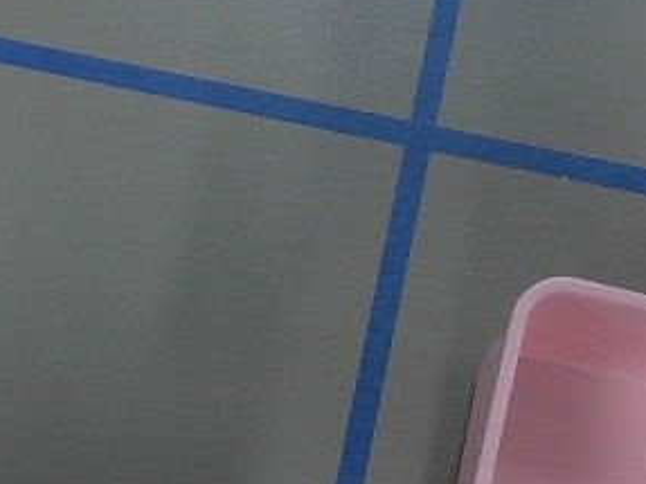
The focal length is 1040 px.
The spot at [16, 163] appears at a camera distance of 0.398m.
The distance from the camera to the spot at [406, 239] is 0.395m.
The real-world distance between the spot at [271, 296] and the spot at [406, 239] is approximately 0.055m.
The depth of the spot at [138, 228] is 0.394m.
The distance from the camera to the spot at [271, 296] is 0.390m.
